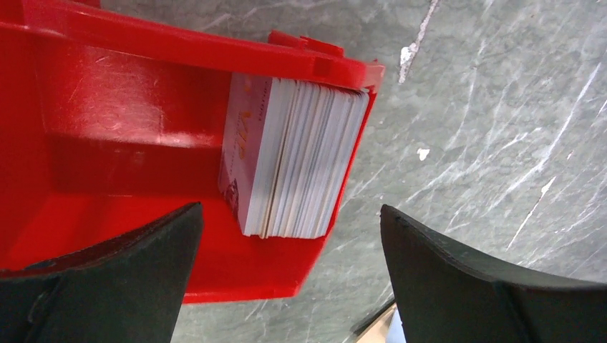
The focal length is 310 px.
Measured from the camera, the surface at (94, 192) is 18 cm away.
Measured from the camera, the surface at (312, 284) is 28 cm away.
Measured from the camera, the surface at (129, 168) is 18 cm away.
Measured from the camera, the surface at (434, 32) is 20 cm away.
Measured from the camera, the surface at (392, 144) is 23 cm away.
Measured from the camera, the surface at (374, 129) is 22 cm away.
